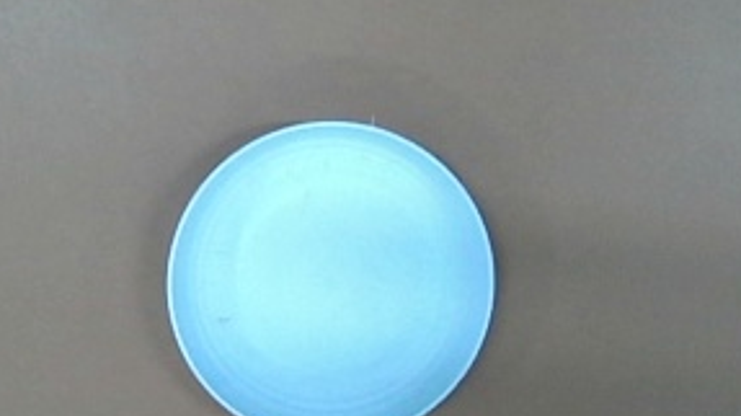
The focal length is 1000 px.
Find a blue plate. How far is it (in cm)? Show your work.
Position in the image: (334, 280)
Edges: (166, 284), (497, 284)
Apparent size = 497 - 166 = 331 px
Actual size ~ 20.2 cm
Depth = focal length * actual size / apparent size = 1000 * 20.2 / 331 = 61.0 cm
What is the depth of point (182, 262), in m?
0.611
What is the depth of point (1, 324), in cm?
63.4
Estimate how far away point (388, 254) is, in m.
0.624
